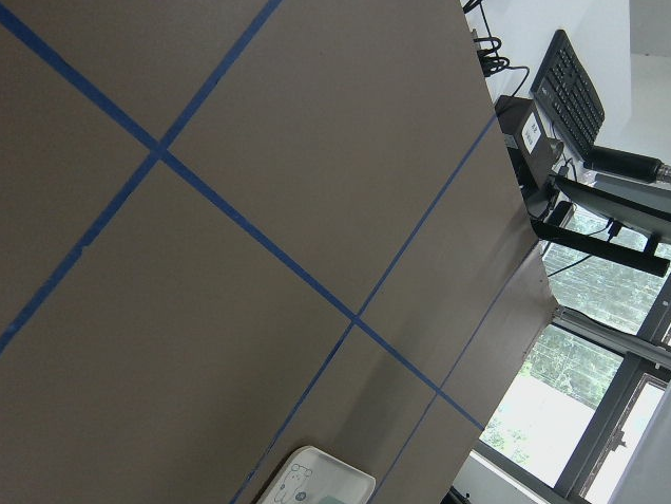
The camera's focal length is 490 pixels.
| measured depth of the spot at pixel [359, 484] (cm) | 91.0 |
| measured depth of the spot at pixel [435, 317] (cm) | 89.2 |
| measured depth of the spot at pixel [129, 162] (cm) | 41.2 |
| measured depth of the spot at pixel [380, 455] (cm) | 94.2 |
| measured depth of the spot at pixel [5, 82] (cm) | 33.4 |
